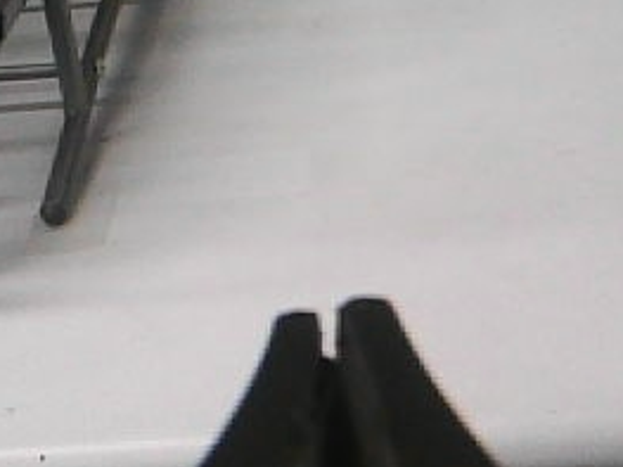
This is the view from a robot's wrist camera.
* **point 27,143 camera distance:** 19.4 inches.
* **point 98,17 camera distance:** 20.8 inches.
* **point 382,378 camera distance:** 3.8 inches.
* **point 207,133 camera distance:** 19.0 inches.
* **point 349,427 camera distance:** 3.6 inches.
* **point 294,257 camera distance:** 16.3 inches.
